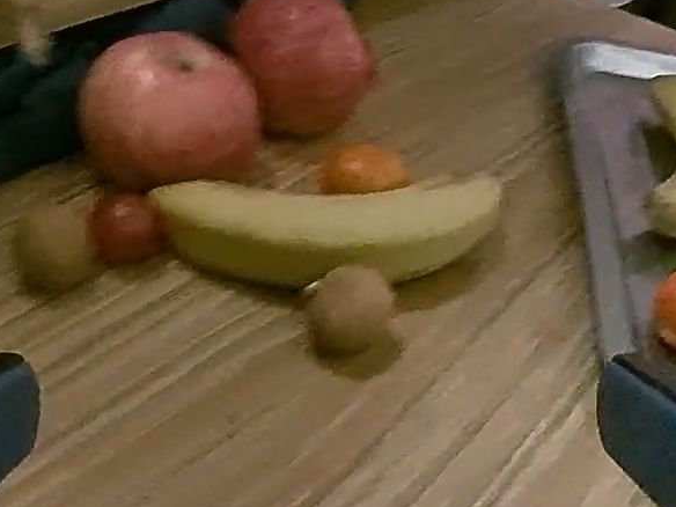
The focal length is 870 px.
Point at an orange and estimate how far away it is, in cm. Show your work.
Position in the image: (355, 167)
Edge pixels: (321, 169), (406, 169)
Span in pixels = 406 − 321 = 85 px
True span ≈ 3.2 cm
Distance = focal length × true span / span in pixels = 870 × 3.2 / 85 = 32.8 cm
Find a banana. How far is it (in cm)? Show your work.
Position in the image: (259, 235)
Edge pixels: (169, 236), (489, 231)
Span in pixels = √((489 − 169)² + (236 − 231)²) = 320 px
True span ≈ 11.1 cm
Distance = focal length × true span / span in pixels = 870 × 11.1 / 320 = 30.2 cm
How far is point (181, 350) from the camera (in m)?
0.26
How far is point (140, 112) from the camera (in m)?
0.30
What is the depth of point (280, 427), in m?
0.24
